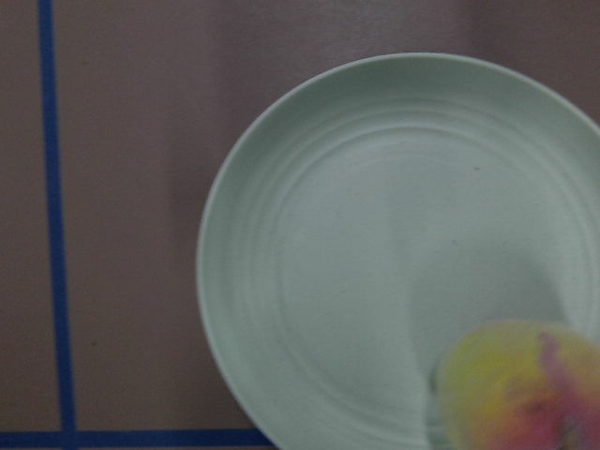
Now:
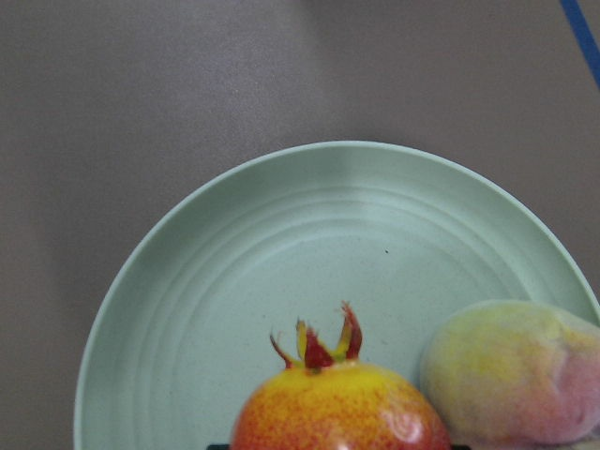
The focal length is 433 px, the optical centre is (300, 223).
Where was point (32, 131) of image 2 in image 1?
out of view
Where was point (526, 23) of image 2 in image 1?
out of view
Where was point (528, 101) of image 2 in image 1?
out of view
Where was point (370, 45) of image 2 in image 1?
out of view
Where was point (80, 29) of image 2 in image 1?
out of view
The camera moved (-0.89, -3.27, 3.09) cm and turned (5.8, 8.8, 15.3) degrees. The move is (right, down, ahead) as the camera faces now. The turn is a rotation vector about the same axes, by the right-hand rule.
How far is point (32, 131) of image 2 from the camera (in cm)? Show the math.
Match in image 1: out of view, so can't triangulate
Depth by eye ~ 21.9 cm
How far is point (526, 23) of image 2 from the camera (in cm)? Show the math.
Match in image 1: out of view, so can't triangulate
Depth by eye ~ 23.9 cm
